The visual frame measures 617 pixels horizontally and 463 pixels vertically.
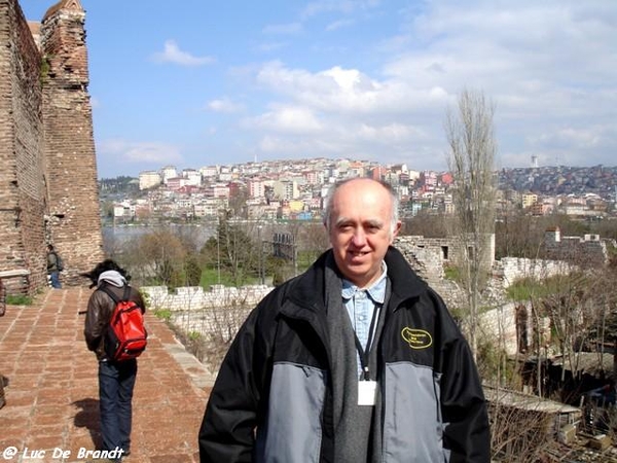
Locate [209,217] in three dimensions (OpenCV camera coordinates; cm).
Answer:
(-847, -119, 5053)

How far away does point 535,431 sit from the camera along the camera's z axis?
28.2 feet

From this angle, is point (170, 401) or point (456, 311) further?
point (456, 311)

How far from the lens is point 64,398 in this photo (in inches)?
210

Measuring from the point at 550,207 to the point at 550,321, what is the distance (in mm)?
47293

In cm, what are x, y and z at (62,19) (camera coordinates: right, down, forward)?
(-615, -530, 1478)

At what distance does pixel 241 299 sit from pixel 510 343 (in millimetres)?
10053

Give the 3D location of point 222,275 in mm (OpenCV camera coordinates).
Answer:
(-5115, 2603, 35250)

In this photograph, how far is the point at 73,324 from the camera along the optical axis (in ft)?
29.0

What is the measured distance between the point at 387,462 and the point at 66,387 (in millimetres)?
4672

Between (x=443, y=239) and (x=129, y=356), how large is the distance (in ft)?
86.2

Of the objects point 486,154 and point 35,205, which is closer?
point 35,205

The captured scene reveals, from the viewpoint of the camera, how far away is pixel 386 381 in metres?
1.89

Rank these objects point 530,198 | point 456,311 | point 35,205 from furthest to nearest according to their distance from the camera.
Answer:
point 530,198, point 456,311, point 35,205

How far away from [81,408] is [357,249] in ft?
13.0

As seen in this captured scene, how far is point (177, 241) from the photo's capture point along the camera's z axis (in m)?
39.1

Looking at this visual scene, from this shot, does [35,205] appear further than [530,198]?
No

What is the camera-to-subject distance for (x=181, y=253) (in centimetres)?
3678

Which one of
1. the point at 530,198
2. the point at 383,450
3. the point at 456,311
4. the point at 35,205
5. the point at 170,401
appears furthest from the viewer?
the point at 530,198

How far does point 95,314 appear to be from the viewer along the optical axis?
398 centimetres

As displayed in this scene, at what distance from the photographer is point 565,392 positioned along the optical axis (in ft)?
56.1

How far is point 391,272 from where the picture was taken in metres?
2.12

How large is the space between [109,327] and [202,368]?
8.58ft
